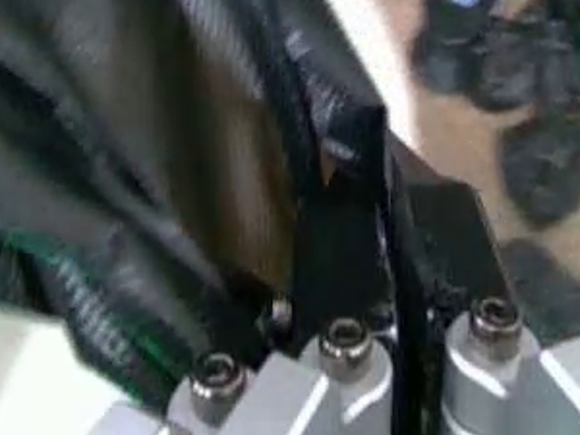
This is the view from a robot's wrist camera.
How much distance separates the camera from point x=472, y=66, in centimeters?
48.2 cm or so.

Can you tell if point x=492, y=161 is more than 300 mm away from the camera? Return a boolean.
true

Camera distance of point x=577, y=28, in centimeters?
Somewhere near 46.0 cm.

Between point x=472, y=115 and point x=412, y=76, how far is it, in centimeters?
Straight line: 5.5 cm.

